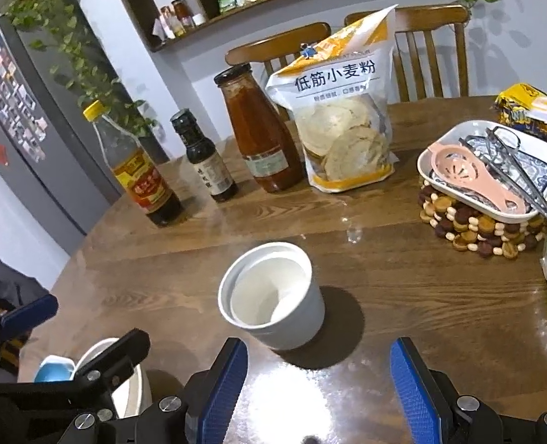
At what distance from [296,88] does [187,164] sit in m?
0.420

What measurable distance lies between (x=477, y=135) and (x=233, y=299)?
1.069ft

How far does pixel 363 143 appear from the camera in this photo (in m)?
0.341

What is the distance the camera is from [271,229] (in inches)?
15.61

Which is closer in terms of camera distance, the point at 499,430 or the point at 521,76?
the point at 499,430

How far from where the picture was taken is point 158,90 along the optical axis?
1.338 metres

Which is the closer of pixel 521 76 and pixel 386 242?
pixel 386 242

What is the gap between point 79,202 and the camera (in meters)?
1.357

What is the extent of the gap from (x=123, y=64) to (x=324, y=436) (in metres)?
1.622

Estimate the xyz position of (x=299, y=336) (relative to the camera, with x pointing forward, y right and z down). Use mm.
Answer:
(243, 20, 95)

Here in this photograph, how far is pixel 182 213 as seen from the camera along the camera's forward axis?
0.531 meters

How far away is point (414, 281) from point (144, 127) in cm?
151.3

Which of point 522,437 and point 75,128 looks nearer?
point 522,437

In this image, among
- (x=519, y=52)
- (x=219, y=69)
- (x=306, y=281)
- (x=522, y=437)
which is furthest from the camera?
(x=219, y=69)

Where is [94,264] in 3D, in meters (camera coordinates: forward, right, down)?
(0.562, -0.375, 0.074)

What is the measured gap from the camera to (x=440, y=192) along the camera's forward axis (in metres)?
0.287

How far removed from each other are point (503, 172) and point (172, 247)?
452 millimetres

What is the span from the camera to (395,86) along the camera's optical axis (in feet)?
3.498

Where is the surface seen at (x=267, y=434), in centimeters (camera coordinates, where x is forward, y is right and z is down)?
(21.1, -1.1, 17.2)

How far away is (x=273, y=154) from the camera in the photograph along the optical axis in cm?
40.5

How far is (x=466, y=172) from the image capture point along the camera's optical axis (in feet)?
0.901

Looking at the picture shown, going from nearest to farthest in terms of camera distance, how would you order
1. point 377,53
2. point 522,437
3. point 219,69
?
point 522,437, point 377,53, point 219,69

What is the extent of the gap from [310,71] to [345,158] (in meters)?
0.112
